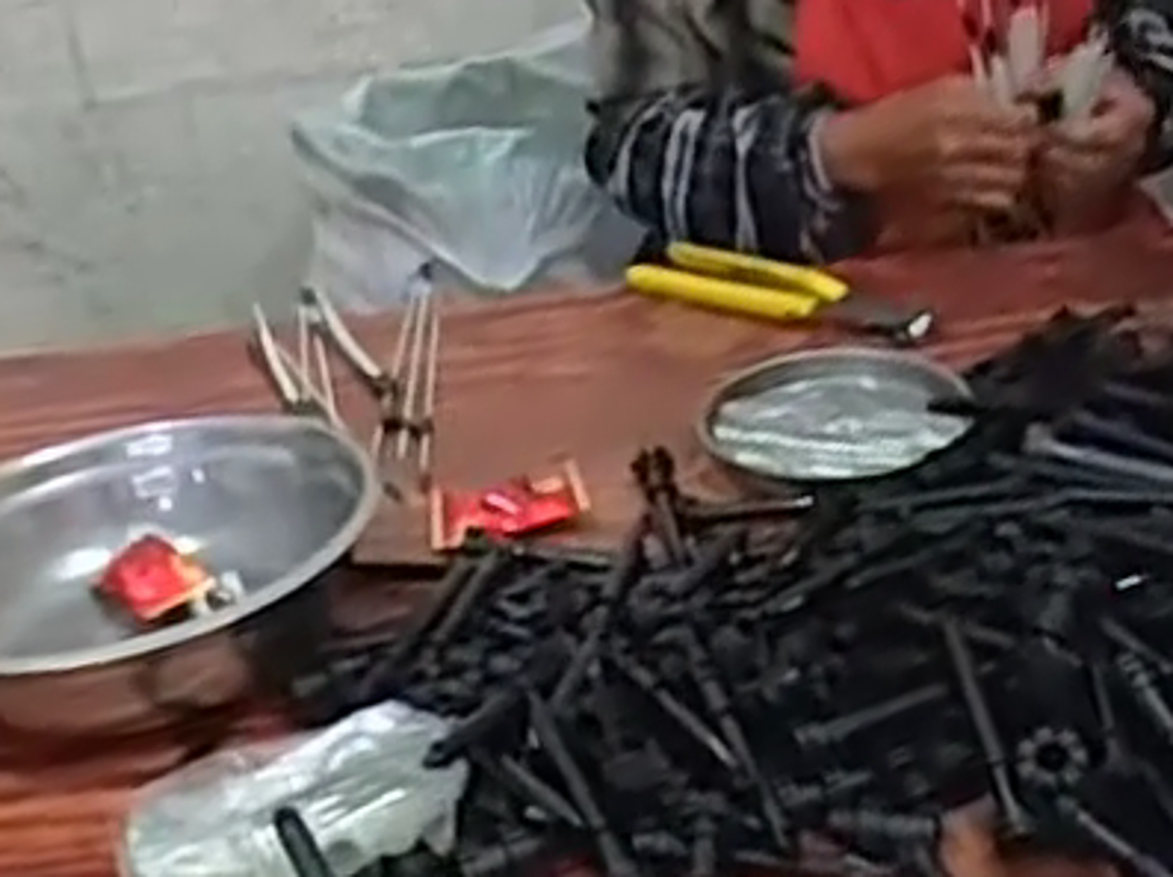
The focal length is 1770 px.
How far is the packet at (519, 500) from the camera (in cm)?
83.5
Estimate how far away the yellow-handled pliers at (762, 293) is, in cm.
103.2
